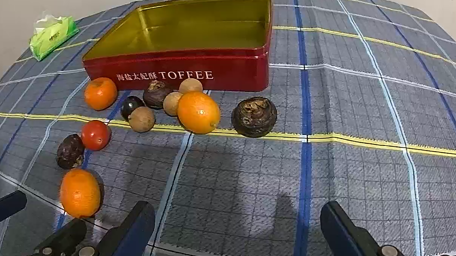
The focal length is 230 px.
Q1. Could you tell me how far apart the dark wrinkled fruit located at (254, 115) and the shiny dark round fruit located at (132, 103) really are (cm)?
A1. 12.3cm

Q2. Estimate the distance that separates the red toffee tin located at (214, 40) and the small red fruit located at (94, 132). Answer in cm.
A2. 20.9cm

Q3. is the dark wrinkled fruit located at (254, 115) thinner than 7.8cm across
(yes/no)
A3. yes

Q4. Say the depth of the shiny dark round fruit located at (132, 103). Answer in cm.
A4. 21.6cm

